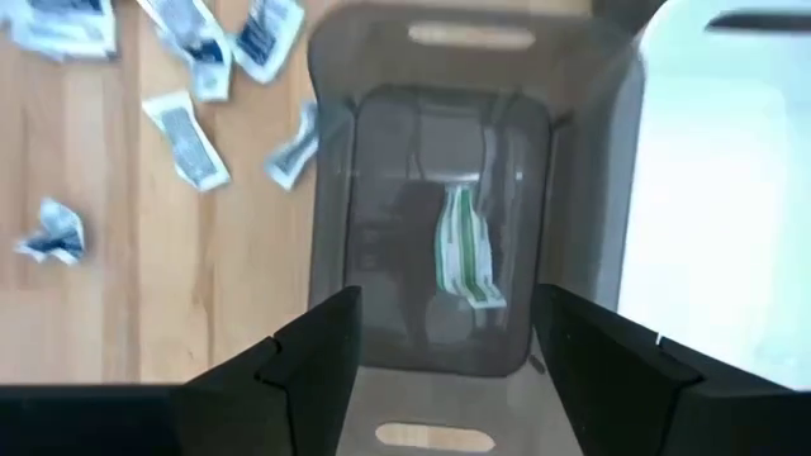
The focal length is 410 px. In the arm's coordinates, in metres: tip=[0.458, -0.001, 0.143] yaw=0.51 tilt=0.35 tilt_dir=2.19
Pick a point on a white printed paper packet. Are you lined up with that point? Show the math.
White printed paper packet: at (463, 252)
Where the gripper would land: (432, 257)
Gap right in the image ≈ 0.018 m
Gap up in the image ≈ 0.004 m
Image right, in the arm's axes = (cos(yaw), sin(yaw)) = (cos(0.51), sin(0.51)) = (0.873, 0.488)
Image up, in the arm's axes = (-sin(yaw), cos(yaw)) = (-0.488, 0.873)
Move = gap right × image right + gap up × image up = 0.018 × (0.873, 0.488) + 0.004 × (-0.488, 0.873) = (0.014, 0.012) m
Target = tip + move = (0.458, -0.001) + (0.014, 0.012) = (0.472, 0.011) m
Distance to move = √(0.014² + 0.012²) = 0.018 m
Lined up (within 0.02 m)? 0.018 < 0.02, so yes
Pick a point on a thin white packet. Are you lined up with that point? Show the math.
Thin white packet: at (288, 158)
Where the gripper would land: (432, 257)
Gap right in the image ≈ -0.088 m
Gap up in the image ≈ 0.060 m
Image right, in the arm's axes = (cos(yaw), sin(yaw)) = (cos(0.51), sin(0.51)) = (0.873, 0.488)
Image up, in the arm's axes = (-sin(yaw), cos(yaw)) = (-0.488, 0.873)
Move = gap right × image right + gap up × image up = -0.088 × (0.873, 0.488) + 0.060 × (-0.488, 0.873) = (-0.106, 0.009) m
Target = tip + move = (0.458, -0.001) + (-0.106, 0.009) = (0.352, 0.008) m
Distance to move = √((-0.106)² + 0.009²) = 0.106 m
Lined up (within 0.02 m)? 0.106 ≥ 0.02, so no
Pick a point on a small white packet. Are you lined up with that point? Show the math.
Small white packet: at (200, 169)
Where the gripper would land: (432, 257)
Gap right in the image ≈ -0.142 m
Gap up in the image ≈ 0.053 m
Image right, in the arm's axes = (cos(yaw), sin(yaw)) = (cos(0.51), sin(0.51)) = (0.873, 0.488)
Image up, in the arm's axes = (-sin(yaw), cos(yaw)) = (-0.488, 0.873)
Move = gap right × image right + gap up × image up = -0.142 × (0.873, 0.488) + 0.053 × (-0.488, 0.873) = (-0.150, -0.023) m
Target = tip + move = (0.458, -0.001) + (-0.150, -0.023) = (0.308, -0.024) m
Distance to move = √((-0.150)² + (-0.023)²) = 0.152 m
Lined up (within 0.02 m)? 0.152 ≥ 0.02, so no
